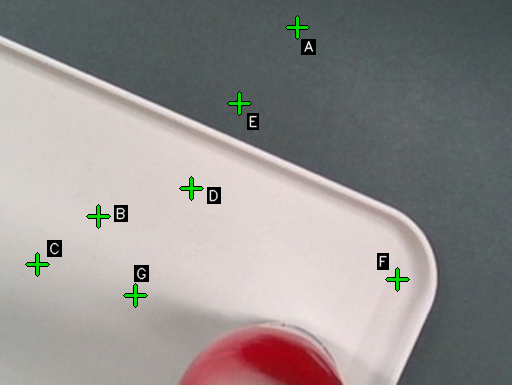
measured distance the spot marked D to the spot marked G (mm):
58
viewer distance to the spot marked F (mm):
303
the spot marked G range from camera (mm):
303
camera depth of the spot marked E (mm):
304
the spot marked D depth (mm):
303
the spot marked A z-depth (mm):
305
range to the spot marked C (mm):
303
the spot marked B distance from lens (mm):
303
